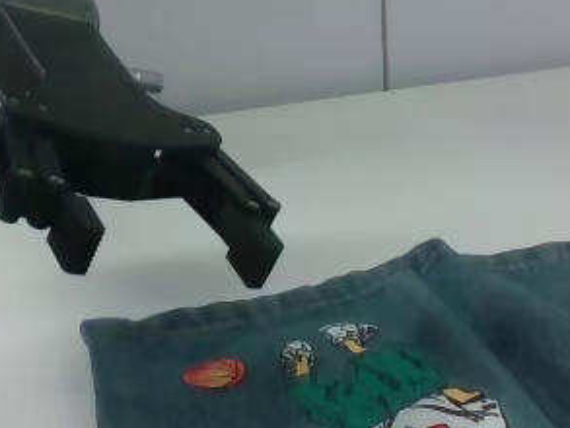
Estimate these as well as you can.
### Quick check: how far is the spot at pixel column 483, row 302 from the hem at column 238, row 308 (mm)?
Just about 114 mm.

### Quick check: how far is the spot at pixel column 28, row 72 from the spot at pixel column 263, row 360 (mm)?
Just about 164 mm.

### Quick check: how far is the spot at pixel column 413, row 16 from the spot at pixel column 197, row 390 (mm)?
Just about 493 mm.

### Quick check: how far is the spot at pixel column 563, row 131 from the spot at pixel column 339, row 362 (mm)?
Just about 347 mm.

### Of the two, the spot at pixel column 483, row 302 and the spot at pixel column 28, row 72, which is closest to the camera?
The spot at pixel column 28, row 72, it seems.

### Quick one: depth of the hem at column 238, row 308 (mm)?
Approximately 567 mm.

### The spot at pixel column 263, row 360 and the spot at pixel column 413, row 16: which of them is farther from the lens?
That's the spot at pixel column 413, row 16.

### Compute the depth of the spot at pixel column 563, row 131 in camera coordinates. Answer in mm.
Maybe 797 mm.

